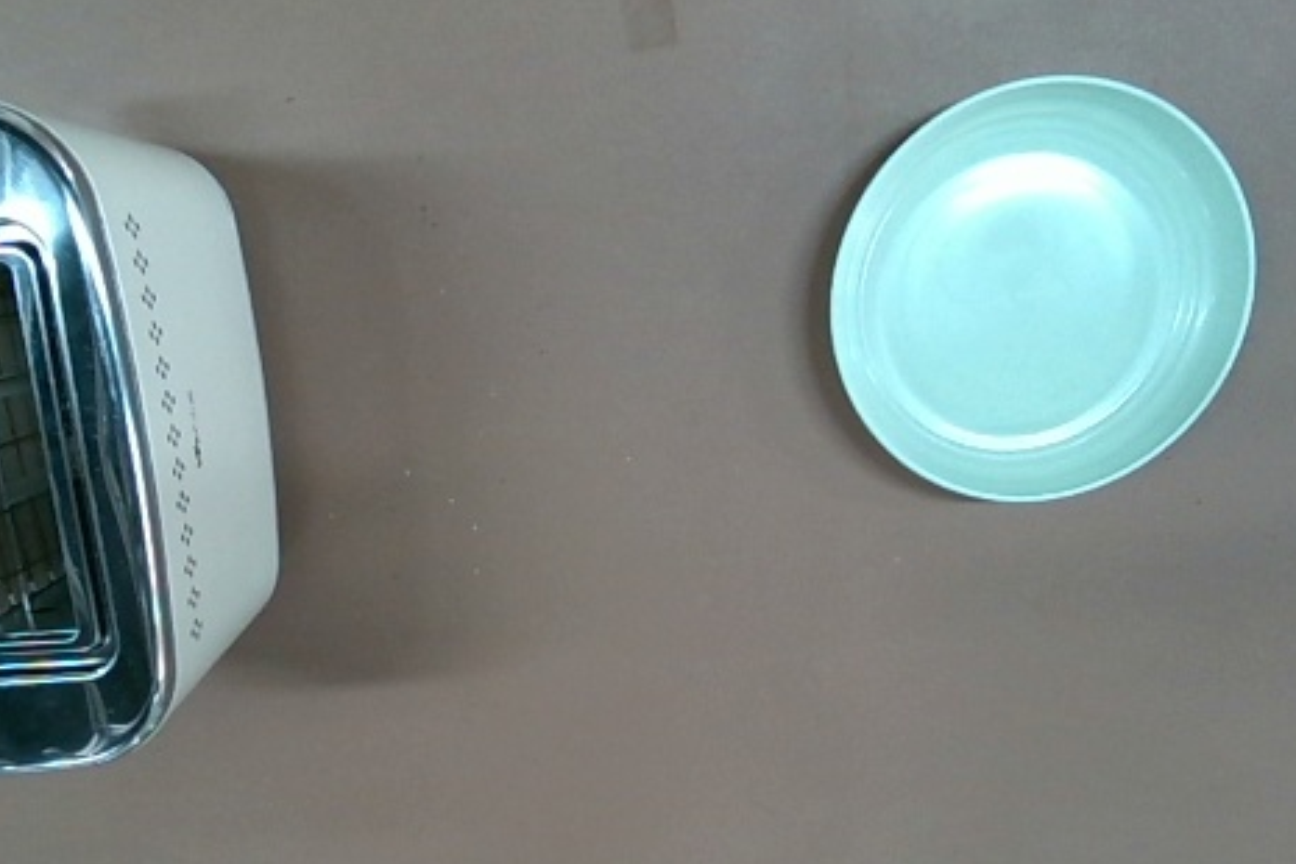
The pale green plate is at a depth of 0.530 meters.
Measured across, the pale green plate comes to 0.203 meters.
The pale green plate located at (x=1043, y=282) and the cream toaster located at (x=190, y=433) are 0.411 meters apart.
